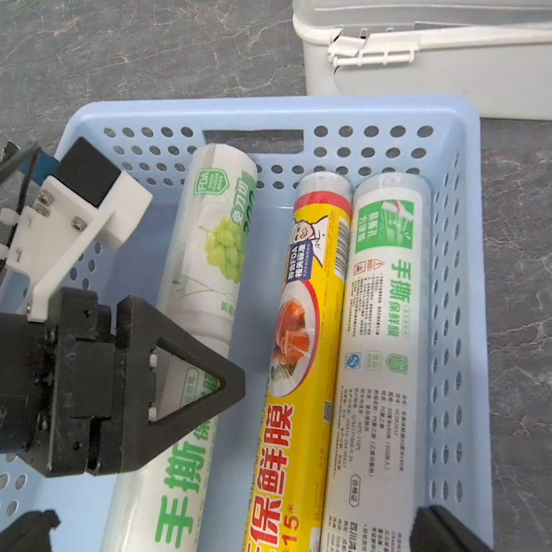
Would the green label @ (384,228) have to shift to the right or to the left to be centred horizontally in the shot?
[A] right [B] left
B

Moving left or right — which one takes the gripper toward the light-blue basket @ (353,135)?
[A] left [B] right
B

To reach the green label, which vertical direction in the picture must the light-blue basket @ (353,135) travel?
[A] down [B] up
A

